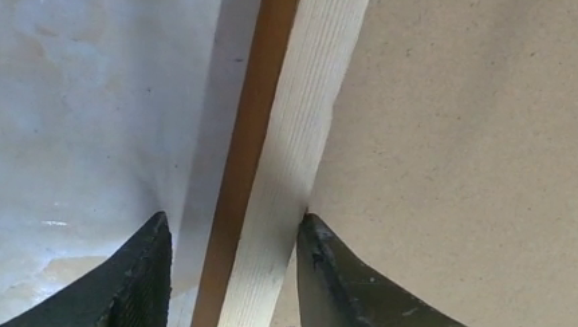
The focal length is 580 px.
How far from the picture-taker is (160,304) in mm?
119

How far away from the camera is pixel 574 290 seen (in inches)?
8.59

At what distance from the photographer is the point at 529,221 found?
0.625 feet

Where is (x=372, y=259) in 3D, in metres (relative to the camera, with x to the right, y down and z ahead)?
(0.024, 0.029, 0.178)

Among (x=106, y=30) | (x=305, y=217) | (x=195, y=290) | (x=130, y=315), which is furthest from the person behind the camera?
(x=195, y=290)

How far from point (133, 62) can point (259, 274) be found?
67 millimetres

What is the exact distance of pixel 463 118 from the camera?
16.0 cm

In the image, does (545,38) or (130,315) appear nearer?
(130,315)

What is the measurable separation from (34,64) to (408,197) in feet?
0.347

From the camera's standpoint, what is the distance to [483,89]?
0.157 metres

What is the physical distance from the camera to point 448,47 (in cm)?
14.7

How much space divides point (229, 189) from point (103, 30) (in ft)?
0.167

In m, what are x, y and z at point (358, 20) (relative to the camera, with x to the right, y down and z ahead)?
(0.015, -0.032, 0.130)

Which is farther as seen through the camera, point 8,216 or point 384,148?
point 384,148

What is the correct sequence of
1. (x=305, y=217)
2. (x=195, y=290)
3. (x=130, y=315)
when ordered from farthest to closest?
1. (x=195, y=290)
2. (x=305, y=217)
3. (x=130, y=315)

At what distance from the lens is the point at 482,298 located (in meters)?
0.204

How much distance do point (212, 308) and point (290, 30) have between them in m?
0.082

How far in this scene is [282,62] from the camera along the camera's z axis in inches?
5.03

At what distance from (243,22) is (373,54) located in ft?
0.109

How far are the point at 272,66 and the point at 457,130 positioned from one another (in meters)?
0.060

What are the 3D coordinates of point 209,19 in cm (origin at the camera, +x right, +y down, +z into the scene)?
(-1.8, -3.2, 12.6)

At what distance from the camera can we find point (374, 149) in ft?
0.513
